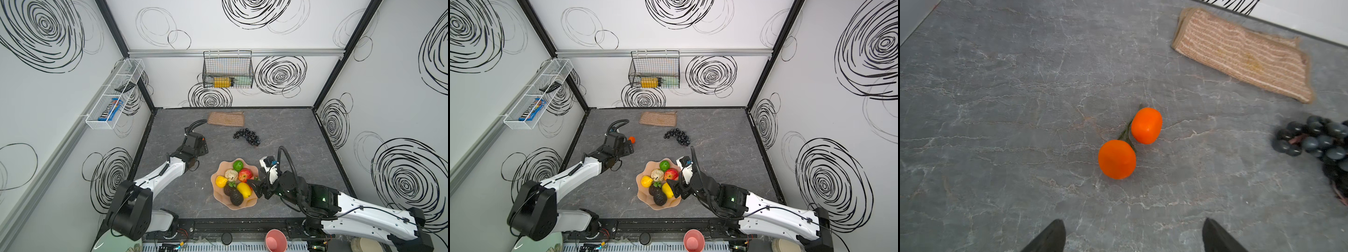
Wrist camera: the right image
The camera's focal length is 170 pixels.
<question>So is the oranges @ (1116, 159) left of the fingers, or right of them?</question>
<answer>left</answer>
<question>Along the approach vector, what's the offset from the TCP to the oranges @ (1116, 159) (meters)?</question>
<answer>about 0.087 m</answer>
